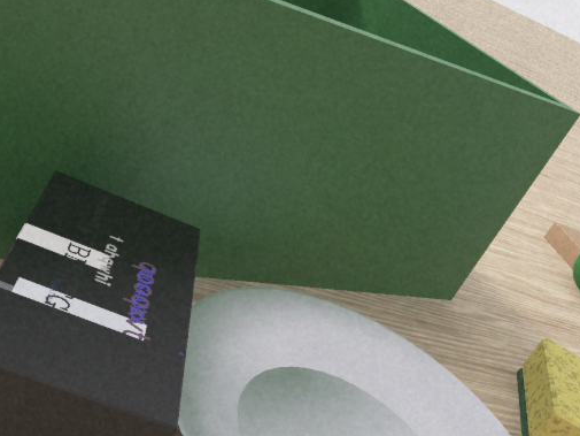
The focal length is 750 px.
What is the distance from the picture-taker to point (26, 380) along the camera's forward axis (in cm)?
23.1

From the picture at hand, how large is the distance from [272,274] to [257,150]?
101 mm

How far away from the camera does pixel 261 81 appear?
15.42 inches

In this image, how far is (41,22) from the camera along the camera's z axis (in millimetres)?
318

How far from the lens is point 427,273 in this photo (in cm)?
56.7

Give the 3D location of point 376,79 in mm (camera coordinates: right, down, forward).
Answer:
(49, -78, 429)

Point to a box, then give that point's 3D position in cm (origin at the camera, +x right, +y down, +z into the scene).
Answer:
[67,368], at (-7.3, 4.9, 24.1)

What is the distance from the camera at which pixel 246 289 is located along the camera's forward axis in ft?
1.384

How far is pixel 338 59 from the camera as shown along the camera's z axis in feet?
1.336

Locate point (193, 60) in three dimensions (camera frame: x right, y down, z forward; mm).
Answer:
(-47, -77, 365)

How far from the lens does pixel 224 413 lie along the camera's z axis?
350 millimetres

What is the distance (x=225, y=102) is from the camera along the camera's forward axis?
0.389m
